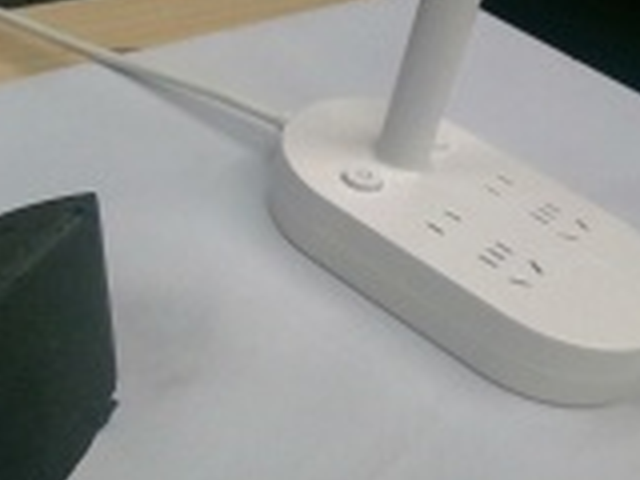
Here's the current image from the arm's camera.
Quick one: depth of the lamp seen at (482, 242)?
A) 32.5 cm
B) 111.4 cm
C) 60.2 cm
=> A
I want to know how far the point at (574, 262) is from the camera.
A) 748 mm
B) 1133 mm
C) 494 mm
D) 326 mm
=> D
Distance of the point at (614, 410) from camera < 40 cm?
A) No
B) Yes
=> B
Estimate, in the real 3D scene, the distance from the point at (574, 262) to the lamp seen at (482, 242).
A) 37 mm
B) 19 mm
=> A
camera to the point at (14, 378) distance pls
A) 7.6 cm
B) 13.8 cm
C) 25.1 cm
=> A
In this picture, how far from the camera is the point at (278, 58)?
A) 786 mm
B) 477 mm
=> B
